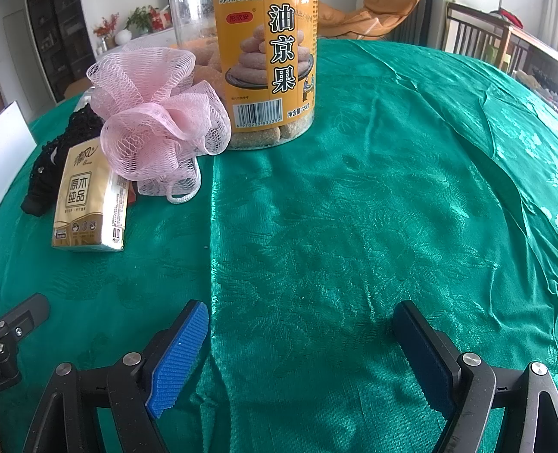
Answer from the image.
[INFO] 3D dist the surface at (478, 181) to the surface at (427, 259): 4 inches
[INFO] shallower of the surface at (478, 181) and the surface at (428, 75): the surface at (478, 181)
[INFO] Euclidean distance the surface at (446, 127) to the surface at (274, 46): 7 inches
